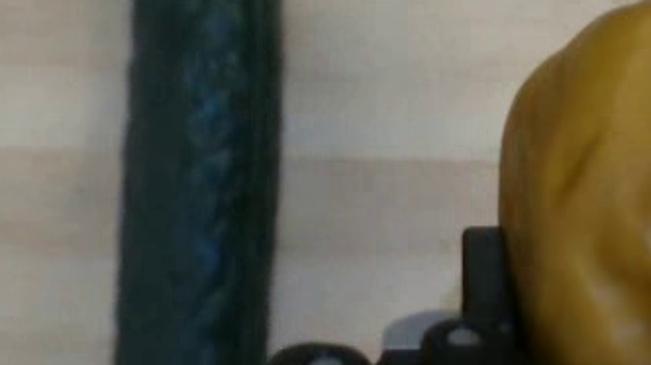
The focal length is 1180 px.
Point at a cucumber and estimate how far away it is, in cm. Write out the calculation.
Pixel: (193, 142)
Opposite edges: (124, 146), (279, 153)
Size in the image = √((279 - 124)² + (153 - 146)²) = 155 px
True size ≈ 3.7 cm
Depth = focal length × true size / size in the image = 1180 × 3.7 / 155 = 28.2 cm
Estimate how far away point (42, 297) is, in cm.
30.2
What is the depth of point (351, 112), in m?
0.32
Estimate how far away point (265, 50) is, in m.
0.30
